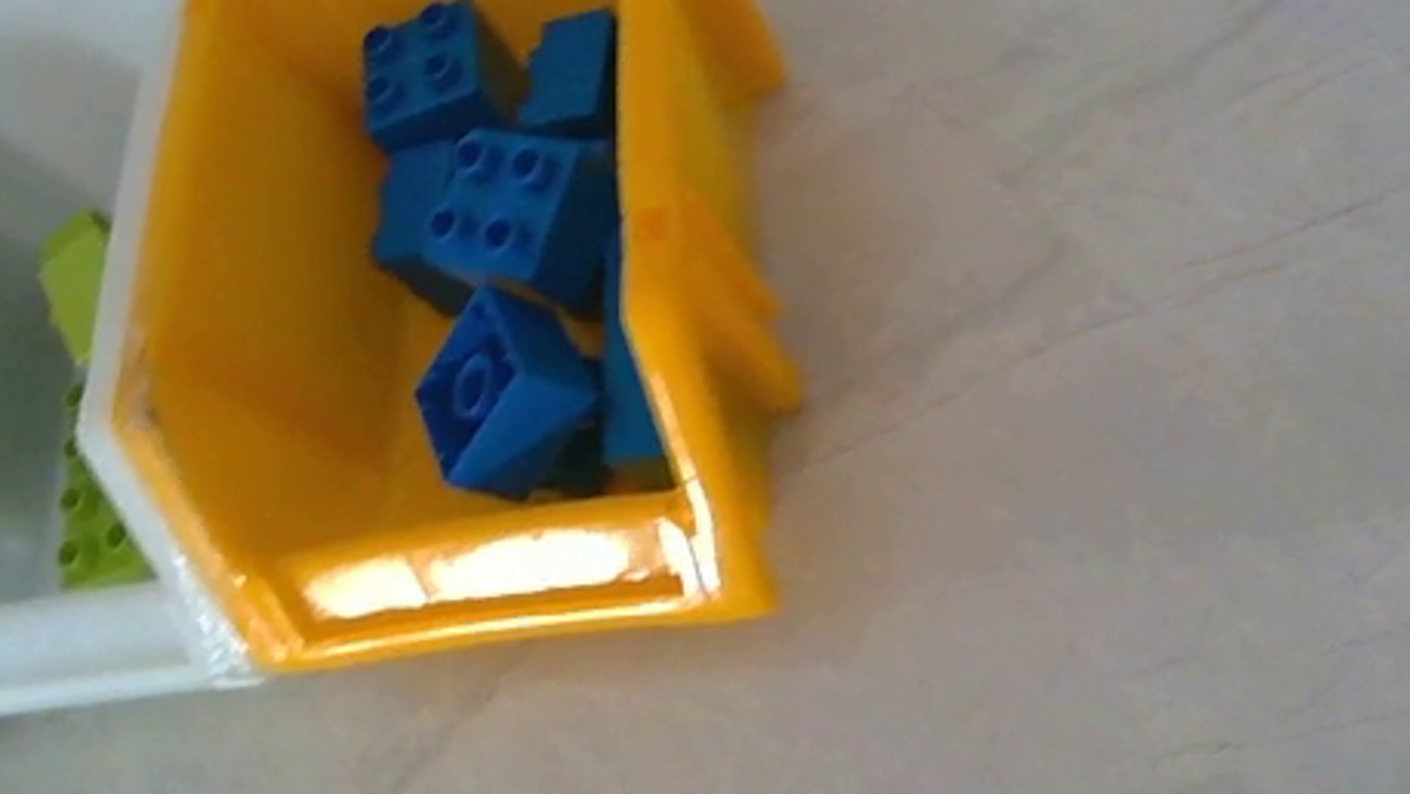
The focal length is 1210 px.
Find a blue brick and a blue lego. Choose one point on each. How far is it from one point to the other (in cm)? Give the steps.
Blue brick: pixel (524, 216), depth ≈ 25.5 cm
Blue lego: pixel (512, 392), depth ≈ 23.8 cm
Difference in the image plane ≈ 3.8 cm
Depth difference = 25.5 - 23.8 = 1.7 cm
Total distance = √(difference in the image plane² + depth difference²) = √(3.8² + 1.7²) = 4.2 cm
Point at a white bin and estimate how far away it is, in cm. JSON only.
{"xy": [4, 109], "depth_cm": 33.3}
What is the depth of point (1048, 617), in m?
0.241
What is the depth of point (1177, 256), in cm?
25.7
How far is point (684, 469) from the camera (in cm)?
21.8
